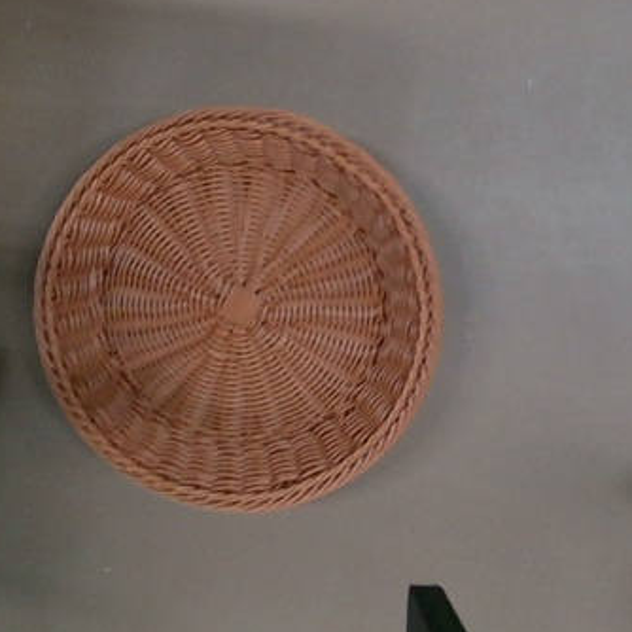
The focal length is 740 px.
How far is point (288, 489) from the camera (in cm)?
54.0
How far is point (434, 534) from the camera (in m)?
0.59
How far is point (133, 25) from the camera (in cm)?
54.9
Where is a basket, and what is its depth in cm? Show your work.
Location: (237, 315)
Edge pixels: (35, 309), (439, 309)
Size in pixels = 439 - 35 = 404 px
Real size ≈ 28.8 cm
Depth = focal length * real size / size in pixels = 740 * 28.8 / 404 = 52.8 cm
